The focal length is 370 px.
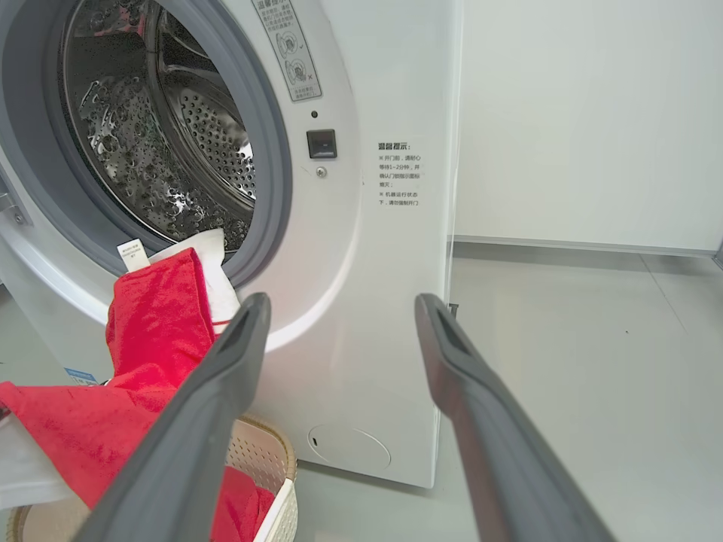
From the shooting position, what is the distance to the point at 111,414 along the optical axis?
0.849 feet

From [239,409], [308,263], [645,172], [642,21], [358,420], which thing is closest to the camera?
[239,409]

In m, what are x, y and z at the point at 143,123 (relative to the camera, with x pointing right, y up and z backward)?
(-0.401, 0.272, -0.660)

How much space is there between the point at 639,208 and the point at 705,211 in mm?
120

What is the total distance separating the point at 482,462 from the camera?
6.5 cm

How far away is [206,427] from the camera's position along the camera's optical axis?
6.4 cm

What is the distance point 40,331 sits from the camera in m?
0.499

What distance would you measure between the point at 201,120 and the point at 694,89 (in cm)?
91.0

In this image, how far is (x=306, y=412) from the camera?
43.9 cm

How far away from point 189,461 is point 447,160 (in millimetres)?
247

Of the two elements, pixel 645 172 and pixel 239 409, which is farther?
pixel 645 172

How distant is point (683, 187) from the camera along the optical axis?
0.778m

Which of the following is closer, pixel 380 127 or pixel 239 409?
pixel 239 409

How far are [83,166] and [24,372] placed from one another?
0.631 meters

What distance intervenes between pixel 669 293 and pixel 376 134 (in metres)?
0.893

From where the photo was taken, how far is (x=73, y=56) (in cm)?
39.8

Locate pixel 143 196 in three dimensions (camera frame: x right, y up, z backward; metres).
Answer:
(-0.379, 0.131, -0.617)

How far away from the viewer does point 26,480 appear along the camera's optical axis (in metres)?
0.223

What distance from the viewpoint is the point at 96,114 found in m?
0.548

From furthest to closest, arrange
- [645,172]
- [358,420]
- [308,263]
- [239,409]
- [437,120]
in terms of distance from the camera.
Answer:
1. [645,172]
2. [358,420]
3. [308,263]
4. [437,120]
5. [239,409]

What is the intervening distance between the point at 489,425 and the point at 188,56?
827mm

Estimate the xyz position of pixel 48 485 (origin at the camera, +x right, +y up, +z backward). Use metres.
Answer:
(-0.227, -0.155, -0.229)
